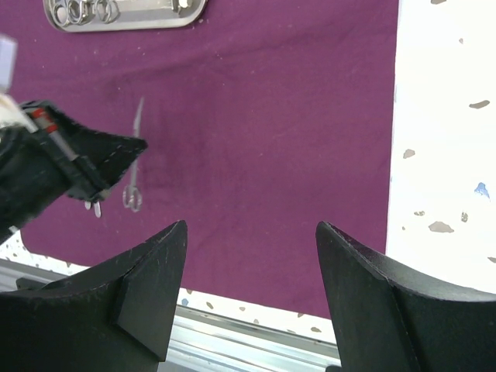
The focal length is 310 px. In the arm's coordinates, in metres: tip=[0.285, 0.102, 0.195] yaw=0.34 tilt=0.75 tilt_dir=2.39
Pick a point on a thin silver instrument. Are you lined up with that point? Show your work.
Thin silver instrument: at (132, 195)
Going straight down, the gripper lands at: (324, 172)
Gap right in the image: about -0.265 m
Gap up in the image: about -0.050 m
Image right, in the arm's axes = (cos(yaw), sin(yaw)) = (cos(0.34), sin(0.34)) = (0.943, 0.333)
Image up, in the arm's axes = (-sin(yaw), cos(yaw)) = (-0.333, 0.943)
Move = gap right * image right + gap up * image up = -0.265 * (0.943, 0.333) + (-0.050) * (-0.333, 0.943) = (-0.233, -0.135) m
Goal = tip + move = (0.285, 0.102) + (-0.233, -0.135) = (0.052, -0.033) m
Distance to move = sqrt((-0.233)^2 + (-0.135)^2) = 0.269 m
Lined up (within 0.02 m)? 0.269 >= 0.02, so no
